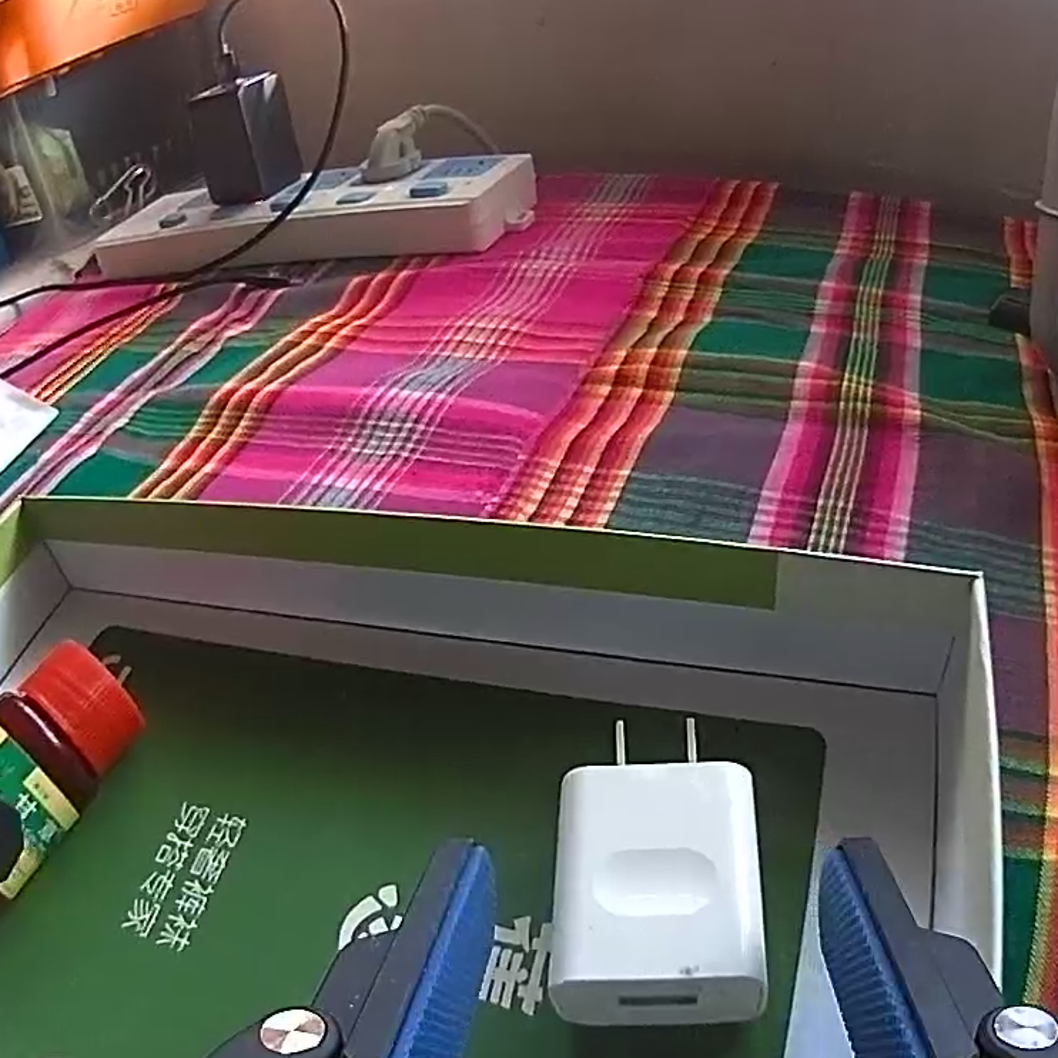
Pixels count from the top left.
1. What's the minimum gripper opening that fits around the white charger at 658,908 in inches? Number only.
1.2
